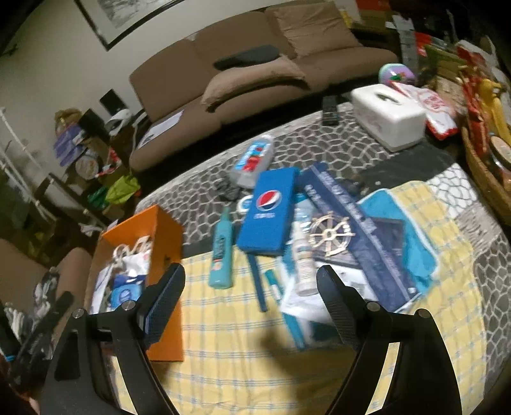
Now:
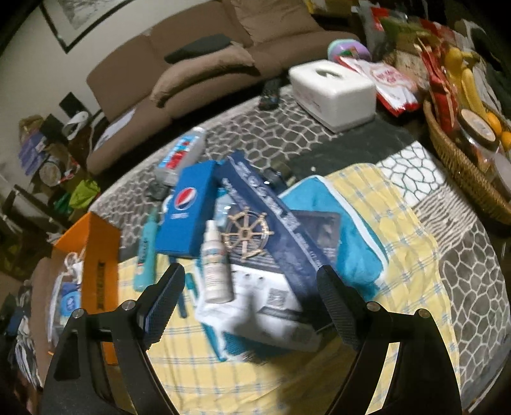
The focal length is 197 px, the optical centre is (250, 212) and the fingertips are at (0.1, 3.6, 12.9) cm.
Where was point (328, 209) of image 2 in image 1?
[395, 217]
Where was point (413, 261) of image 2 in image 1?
[456, 261]
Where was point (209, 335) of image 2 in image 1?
[291, 327]
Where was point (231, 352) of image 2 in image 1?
[319, 340]
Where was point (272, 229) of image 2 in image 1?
[353, 231]
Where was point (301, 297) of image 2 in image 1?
[376, 289]
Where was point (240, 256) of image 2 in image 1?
[324, 254]
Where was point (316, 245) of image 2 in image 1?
[388, 245]
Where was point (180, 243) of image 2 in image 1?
[268, 240]
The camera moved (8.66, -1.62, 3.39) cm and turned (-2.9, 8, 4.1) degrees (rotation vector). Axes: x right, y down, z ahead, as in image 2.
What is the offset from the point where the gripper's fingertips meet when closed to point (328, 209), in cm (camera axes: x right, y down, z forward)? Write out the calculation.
Match in image 1: (395, 217)
Lens distortion: too large to triangulate
Depth ≈ 23.6 cm
Right of the camera ≈ 9.9 cm
Down from the camera ≈ -0.3 cm
Offset = (right, down, depth) - fingertips = (9.9, -0.3, 23.6) - (0.1, 3.6, 12.9) = (9.8, -3.9, 10.7) cm
Between the fingers? no
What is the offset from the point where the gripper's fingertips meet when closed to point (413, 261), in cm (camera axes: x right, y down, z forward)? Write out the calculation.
Match in image 1: (456, 261)
Lens distortion: too large to triangulate
Depth ≈ 16.9 cm
Right of the camera ≈ 19.5 cm
Down from the camera ≈ 5.9 cm
Offset = (right, down, depth) - fingertips = (19.5, 5.9, 16.9) - (0.1, 3.6, 12.9) = (19.4, 2.3, 4.0) cm
Between the fingers? no
